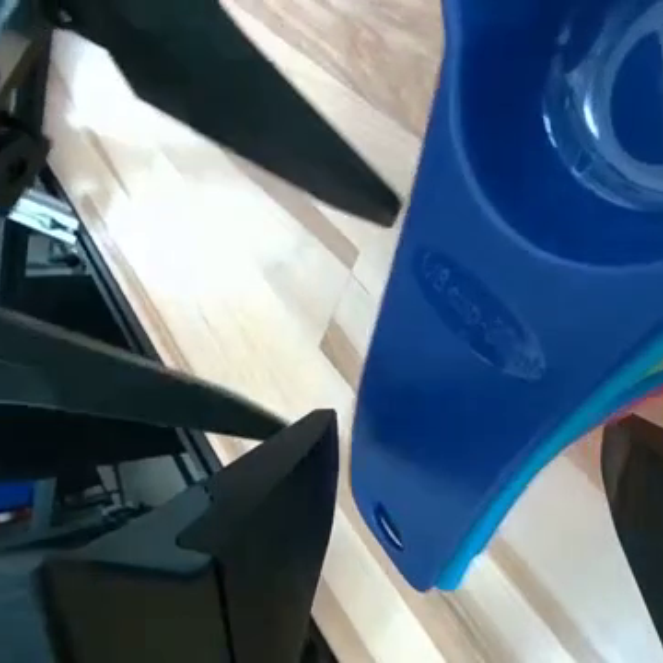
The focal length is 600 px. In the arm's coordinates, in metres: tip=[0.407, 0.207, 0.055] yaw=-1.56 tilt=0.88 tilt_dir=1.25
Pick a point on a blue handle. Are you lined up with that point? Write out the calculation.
Blue handle: pixel (455, 350)
Where the gripper would land if lowered vertically: (476, 439)
Error right in the image ≈ 0.006 m, after correcting for the viewing angle (in raw pixels, the point is left of the landing spot)
Error up in the image ≈ 0.018 m
Image right, in the arm's axes = (cos(yaw), sin(yaw)) = (cos(-1.56), sin(-1.56)) = (0.011, -1.000)
Image up, in the arm's axes = (-sin(yaw), cos(yaw)) = (1.000, 0.011)
Move = error right × image right + error up × image up = 0.006 × (0.011, -1.000) + 0.018 × (1.000, 0.011) = (0.018, -0.006) m
New position = tip + move = (0.407, 0.207) + (0.018, -0.006) = (0.425, 0.201) m
Length of the move = √(0.018² + (-0.006)²) = 0.019 m
Lined up (within 0.02 m)? 0.019 < 0.02, so yes
